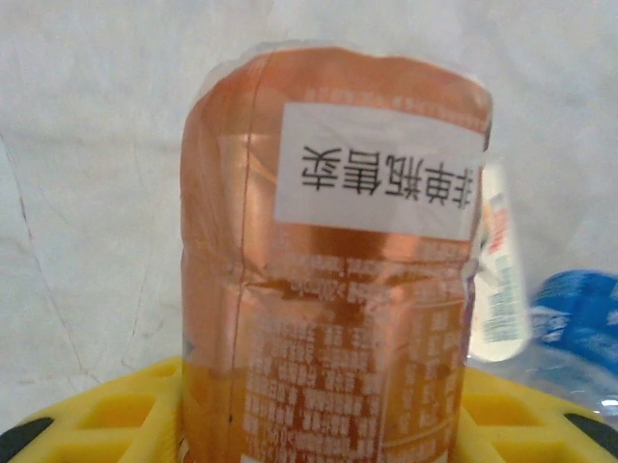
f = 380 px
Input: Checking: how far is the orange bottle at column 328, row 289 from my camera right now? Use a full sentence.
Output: The orange bottle at column 328, row 289 lies at roughly 5.4 centimeters from the camera.
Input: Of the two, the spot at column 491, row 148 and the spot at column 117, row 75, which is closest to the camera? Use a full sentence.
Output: Of the spot at column 491, row 148 and the spot at column 117, row 75, the one in front from the camera's view is the spot at column 117, row 75.
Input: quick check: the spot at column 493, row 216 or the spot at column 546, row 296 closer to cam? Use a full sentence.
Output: When the spot at column 493, row 216 and the spot at column 546, row 296 are compared by distance to the camera, the closer is the spot at column 493, row 216.
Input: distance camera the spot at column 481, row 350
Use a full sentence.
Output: The spot at column 481, row 350 appears at a camera distance of 14.0 centimeters.
